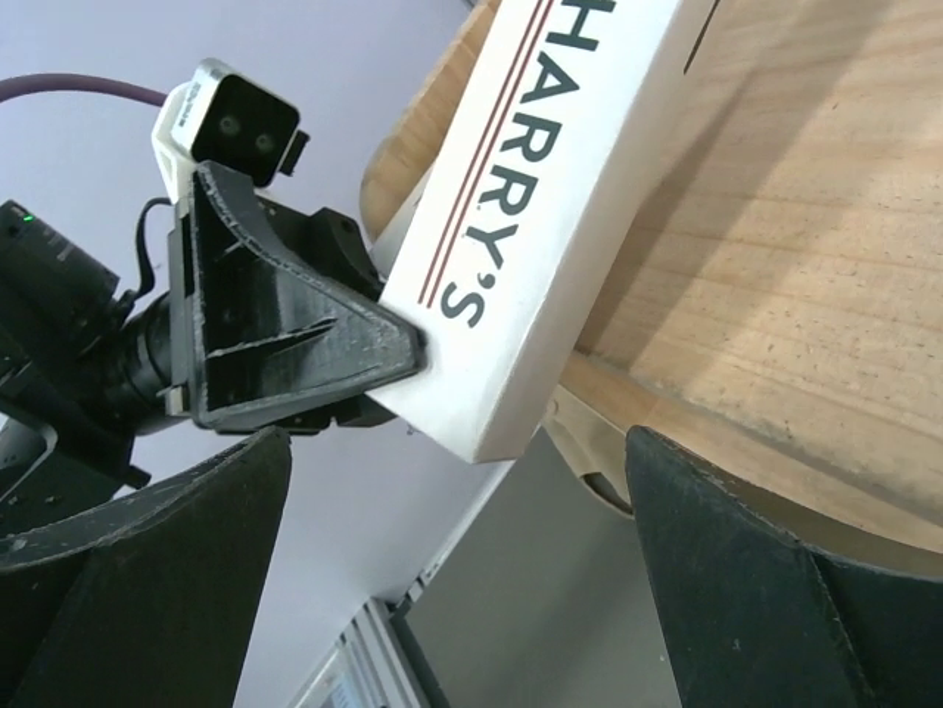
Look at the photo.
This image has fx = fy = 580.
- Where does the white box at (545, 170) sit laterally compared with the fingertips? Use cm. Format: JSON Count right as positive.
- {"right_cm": 2.4}
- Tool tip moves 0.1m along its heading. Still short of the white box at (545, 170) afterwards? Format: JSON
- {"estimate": false}
